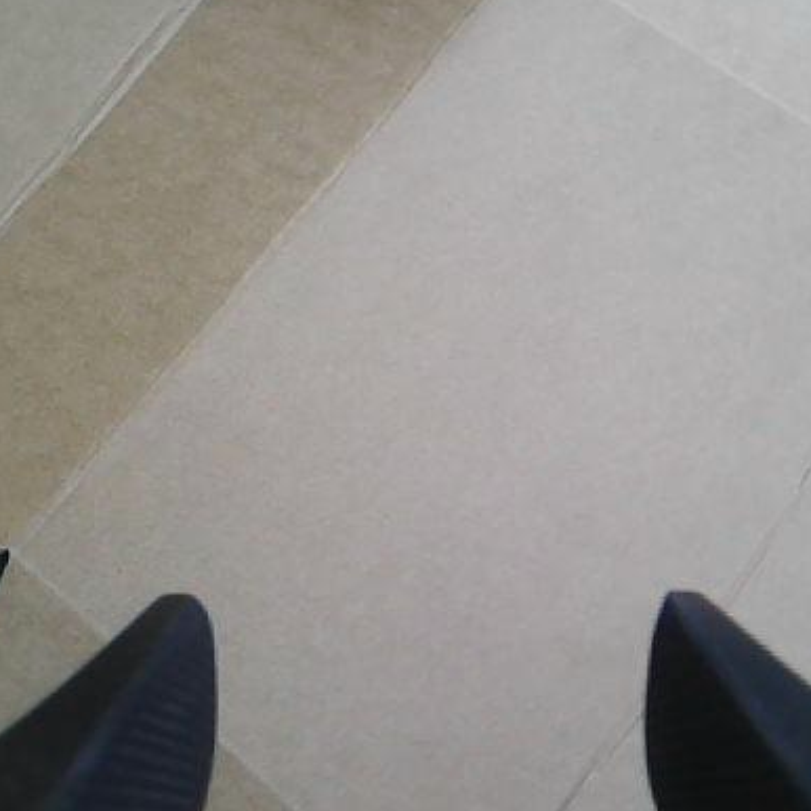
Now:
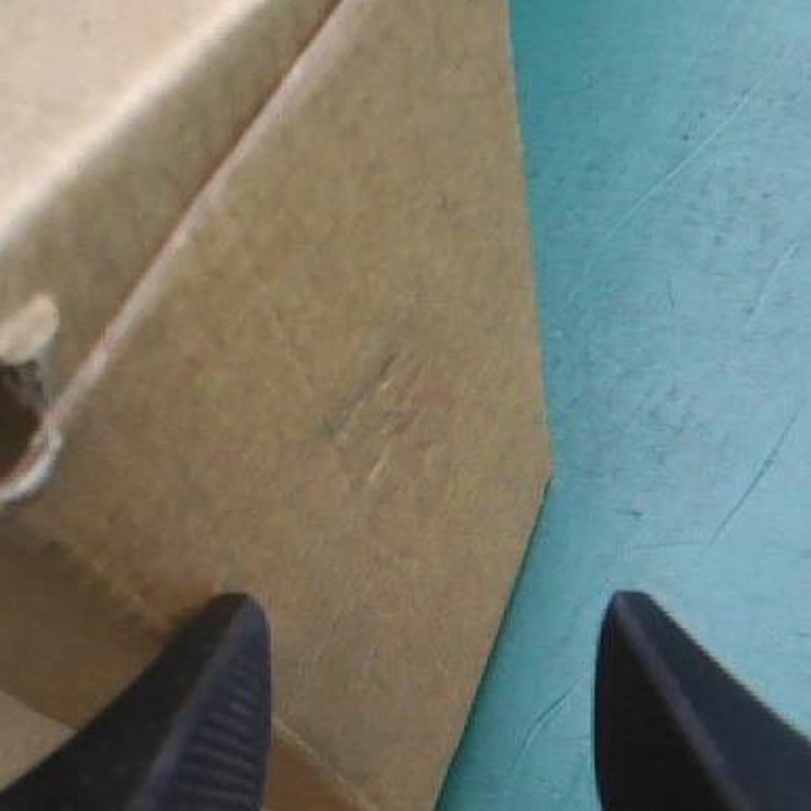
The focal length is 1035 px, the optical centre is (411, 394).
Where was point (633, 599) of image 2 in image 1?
on the gripper
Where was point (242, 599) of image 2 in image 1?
on the gripper
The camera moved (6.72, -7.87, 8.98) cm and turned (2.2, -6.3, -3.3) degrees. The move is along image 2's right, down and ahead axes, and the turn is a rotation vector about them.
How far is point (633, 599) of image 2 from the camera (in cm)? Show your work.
In image 1: it moves with the camera, so can't triangulate
Depth ≈ 11.6 cm
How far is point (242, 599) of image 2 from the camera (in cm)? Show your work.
In image 1: it moves with the camera, so can't triangulate
Depth ≈ 11.5 cm
